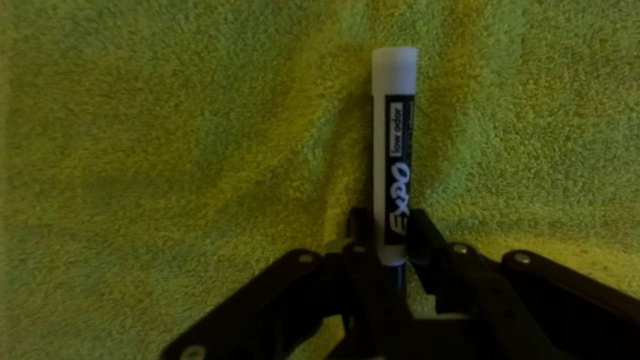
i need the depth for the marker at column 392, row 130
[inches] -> 5.9 inches
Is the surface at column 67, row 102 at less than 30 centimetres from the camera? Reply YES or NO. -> YES
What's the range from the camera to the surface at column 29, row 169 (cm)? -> 17.3 centimetres
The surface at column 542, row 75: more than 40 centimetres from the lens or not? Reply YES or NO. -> NO
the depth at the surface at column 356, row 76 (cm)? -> 16.2 centimetres
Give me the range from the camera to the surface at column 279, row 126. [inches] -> 6.6 inches
